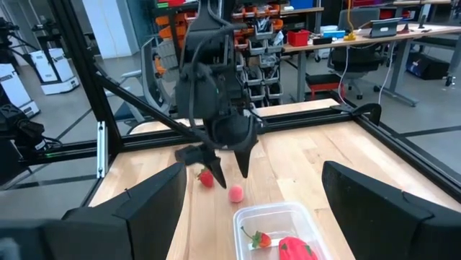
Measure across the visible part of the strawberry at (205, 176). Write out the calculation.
Real span: about 4.2 cm
Edge pixels: (201, 171), (212, 186)
Span in the image = sqrt((212 - 201)^2 + (186 - 171)^2) = 19 px
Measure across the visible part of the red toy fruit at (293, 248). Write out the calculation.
Real span: about 4.4 cm
Edge pixels: (279, 248), (310, 248)
Span in the image = 310 - 279 = 31 px
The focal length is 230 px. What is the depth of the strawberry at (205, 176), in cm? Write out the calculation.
Depth = focal length * real span / span in the image = 230 * 4.2 / 19 = 50.8 cm
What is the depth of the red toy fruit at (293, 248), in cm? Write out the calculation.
Depth = focal length * real span / span in the image = 230 * 4.4 / 31 = 32.6 cm
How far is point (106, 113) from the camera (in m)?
0.629
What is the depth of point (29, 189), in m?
1.946
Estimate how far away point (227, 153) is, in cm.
63.2
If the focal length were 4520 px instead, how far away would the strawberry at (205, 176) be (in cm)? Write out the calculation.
Depth = focal length * real span / span in the image = 4520 * 4.2 / 19 = 999.2 cm
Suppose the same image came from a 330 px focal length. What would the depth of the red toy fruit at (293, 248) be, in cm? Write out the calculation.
Depth = focal length * real span / span in the image = 330 * 4.4 / 31 = 46.8 cm
